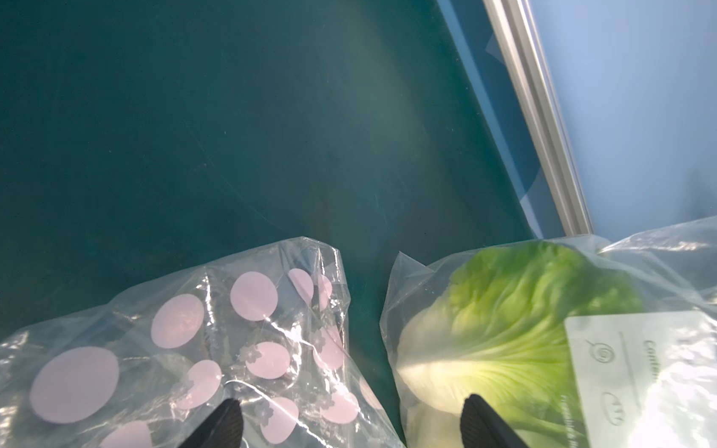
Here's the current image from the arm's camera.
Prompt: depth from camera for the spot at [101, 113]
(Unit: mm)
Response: Its depth is about 146mm.

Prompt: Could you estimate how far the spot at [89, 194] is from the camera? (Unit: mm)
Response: Close to 140mm.

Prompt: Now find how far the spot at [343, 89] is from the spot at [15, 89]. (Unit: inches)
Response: About 7.6in.

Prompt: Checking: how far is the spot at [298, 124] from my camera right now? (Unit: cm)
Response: The camera is 22.0cm from the spot at [298, 124].

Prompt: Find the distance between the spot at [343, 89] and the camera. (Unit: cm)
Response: The spot at [343, 89] sits about 25.2cm away.

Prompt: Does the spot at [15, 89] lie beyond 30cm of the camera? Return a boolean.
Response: false

